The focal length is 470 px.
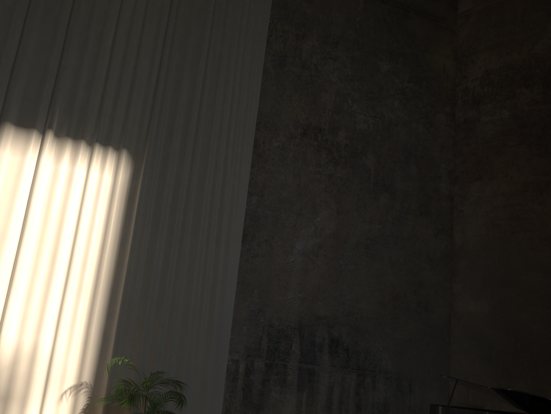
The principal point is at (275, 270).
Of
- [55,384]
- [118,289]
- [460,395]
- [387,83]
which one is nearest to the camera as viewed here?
[55,384]

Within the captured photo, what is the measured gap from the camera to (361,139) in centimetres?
850

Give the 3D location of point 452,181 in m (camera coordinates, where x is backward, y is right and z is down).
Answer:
(-8.94, 3.34, -1.69)

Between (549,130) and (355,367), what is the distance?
212 inches

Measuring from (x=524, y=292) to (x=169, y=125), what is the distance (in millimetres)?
6324

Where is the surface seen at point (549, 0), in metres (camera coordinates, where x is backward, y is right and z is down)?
(-8.88, 5.15, -5.07)

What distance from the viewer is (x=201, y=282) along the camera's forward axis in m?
7.01

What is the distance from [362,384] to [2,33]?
7.53 m

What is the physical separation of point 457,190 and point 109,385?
6883 mm

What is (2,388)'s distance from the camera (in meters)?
6.03

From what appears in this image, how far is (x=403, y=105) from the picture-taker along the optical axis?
8.92m

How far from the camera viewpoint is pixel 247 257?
7.46 m

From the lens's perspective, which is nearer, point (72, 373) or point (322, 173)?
point (72, 373)

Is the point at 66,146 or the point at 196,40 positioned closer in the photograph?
the point at 66,146

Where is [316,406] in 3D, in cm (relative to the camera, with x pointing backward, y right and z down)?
(-736, 64, 210)

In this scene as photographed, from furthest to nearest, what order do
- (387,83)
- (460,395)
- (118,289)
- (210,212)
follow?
(387,83), (460,395), (210,212), (118,289)

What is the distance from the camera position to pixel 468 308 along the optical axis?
8203 millimetres

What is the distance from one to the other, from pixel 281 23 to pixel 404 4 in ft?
8.75

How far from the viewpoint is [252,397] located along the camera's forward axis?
7.09 meters

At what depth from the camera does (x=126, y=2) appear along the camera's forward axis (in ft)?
24.3

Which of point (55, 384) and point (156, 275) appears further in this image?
point (156, 275)

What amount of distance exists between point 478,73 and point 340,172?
358 centimetres

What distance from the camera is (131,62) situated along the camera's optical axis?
24.0 ft
